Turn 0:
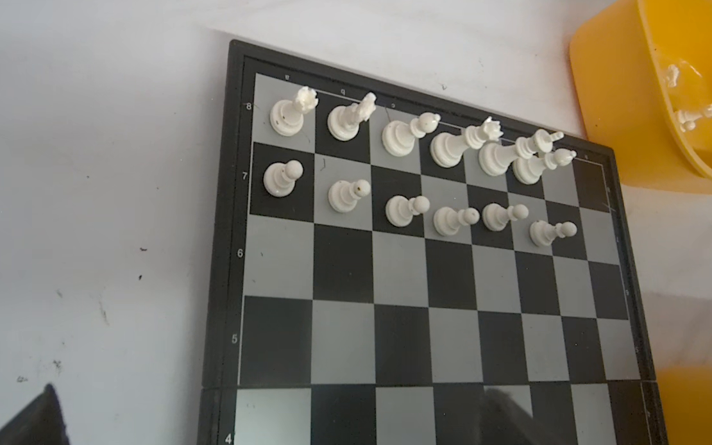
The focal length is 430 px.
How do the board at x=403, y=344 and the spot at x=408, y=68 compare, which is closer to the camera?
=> board at x=403, y=344
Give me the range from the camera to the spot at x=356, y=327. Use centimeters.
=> 22.8
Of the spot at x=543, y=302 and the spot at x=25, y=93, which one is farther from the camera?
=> spot at x=543, y=302
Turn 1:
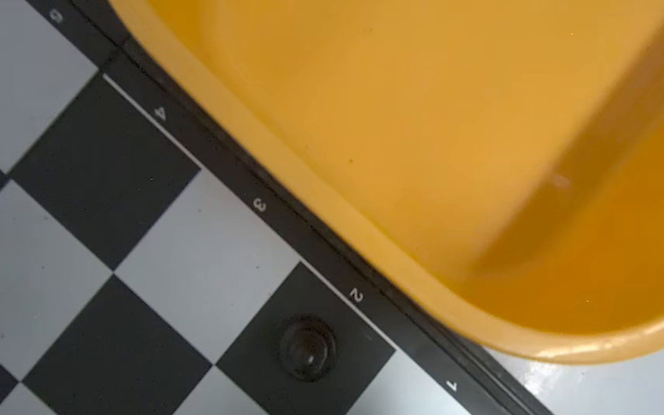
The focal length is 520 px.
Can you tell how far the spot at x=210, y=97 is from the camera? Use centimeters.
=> 10.4
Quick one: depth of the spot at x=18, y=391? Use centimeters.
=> 14.1
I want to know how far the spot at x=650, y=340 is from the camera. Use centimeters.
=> 9.7
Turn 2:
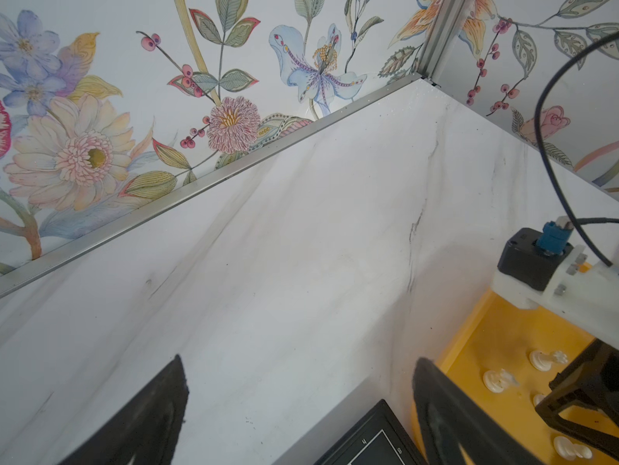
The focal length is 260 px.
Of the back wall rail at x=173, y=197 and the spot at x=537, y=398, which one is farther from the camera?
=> back wall rail at x=173, y=197
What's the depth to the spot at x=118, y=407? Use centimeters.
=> 23.7
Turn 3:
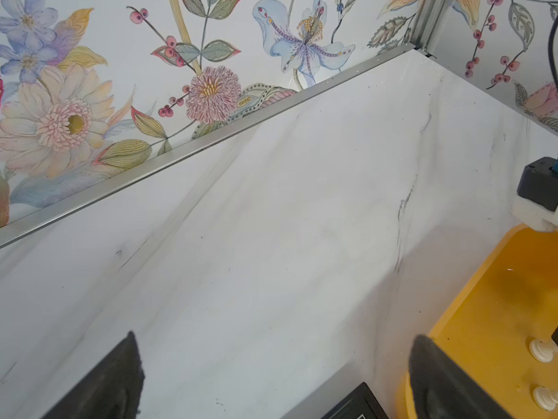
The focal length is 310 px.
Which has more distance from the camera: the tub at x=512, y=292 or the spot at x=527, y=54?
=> spot at x=527, y=54
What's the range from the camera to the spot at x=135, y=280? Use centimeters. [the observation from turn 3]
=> 33.4
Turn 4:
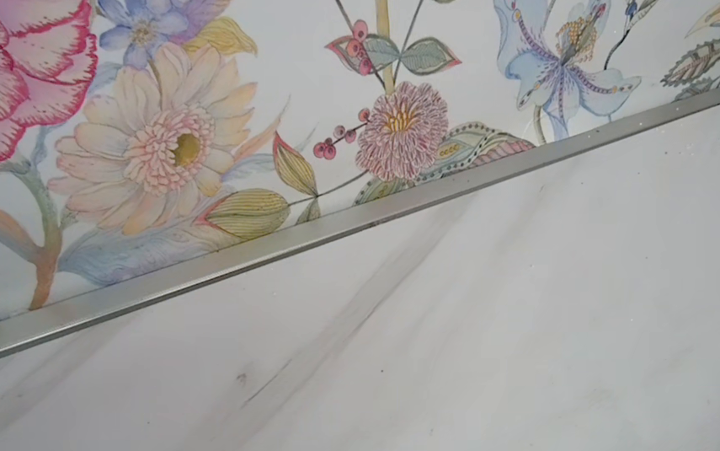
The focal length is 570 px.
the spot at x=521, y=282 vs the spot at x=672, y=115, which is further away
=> spot at x=672, y=115
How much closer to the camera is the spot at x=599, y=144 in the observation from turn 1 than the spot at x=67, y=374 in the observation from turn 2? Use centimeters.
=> 7.8
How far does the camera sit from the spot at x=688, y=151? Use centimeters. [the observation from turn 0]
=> 34.6
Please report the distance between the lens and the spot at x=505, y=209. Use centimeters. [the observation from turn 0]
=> 28.3
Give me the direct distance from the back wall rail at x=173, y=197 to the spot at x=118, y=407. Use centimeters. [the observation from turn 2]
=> 23.4
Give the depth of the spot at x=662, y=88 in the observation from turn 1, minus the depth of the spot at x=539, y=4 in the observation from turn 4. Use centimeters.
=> -31.4
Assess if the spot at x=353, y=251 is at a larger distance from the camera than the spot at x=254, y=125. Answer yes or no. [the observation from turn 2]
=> no
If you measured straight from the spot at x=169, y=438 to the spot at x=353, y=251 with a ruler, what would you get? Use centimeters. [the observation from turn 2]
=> 27.3
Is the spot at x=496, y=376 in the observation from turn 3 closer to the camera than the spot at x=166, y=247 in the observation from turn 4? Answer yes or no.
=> yes
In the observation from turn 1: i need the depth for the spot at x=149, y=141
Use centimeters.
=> 15.0
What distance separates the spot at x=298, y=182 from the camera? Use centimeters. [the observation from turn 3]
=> 40.8
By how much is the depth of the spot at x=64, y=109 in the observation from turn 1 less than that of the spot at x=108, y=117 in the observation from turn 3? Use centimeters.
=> 22.4
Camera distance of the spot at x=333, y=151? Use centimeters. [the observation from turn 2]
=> 42.1
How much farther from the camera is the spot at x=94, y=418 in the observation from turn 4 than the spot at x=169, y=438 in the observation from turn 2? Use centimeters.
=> 25.0
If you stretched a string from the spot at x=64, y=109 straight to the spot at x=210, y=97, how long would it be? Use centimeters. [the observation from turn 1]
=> 6.8
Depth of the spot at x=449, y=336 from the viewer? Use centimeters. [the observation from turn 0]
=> 26.1
